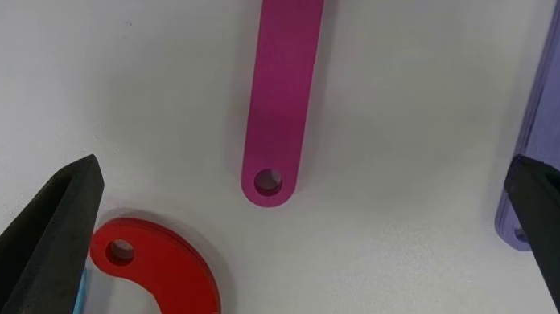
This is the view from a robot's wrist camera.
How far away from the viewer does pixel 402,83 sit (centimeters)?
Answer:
Looks like 17.1 cm.
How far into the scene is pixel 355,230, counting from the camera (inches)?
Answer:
It's roughly 7.1 in from the lens.
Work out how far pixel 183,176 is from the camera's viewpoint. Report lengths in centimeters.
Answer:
It's about 17.5 cm away.
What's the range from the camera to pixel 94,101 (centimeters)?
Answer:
About 16.9 cm from the camera.
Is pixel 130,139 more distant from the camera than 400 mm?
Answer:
no
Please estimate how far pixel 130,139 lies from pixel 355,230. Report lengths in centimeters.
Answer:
Somewhere around 8.2 cm.
